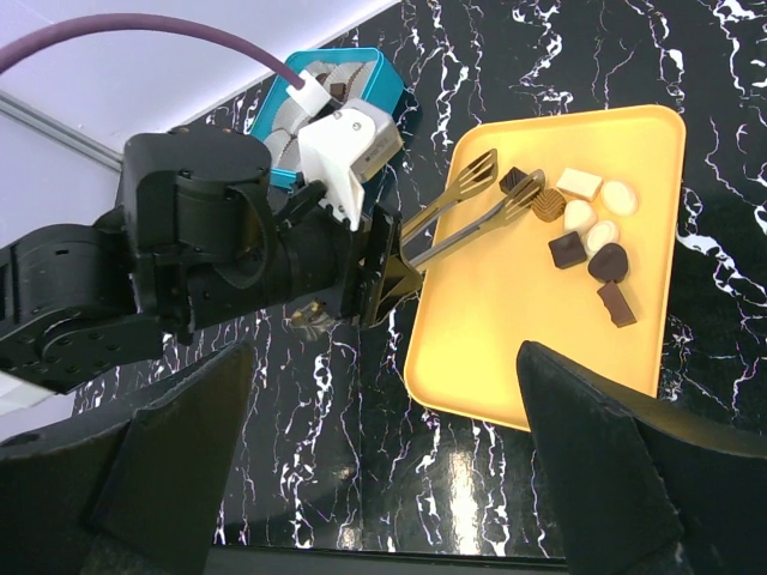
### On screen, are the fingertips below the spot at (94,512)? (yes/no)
no

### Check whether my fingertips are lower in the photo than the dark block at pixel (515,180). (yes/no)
yes

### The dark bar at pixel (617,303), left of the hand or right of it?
right

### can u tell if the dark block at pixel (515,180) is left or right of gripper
right

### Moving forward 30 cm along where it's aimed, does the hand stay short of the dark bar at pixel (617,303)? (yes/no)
no

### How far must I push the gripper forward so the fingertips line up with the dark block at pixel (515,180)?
30.4 cm

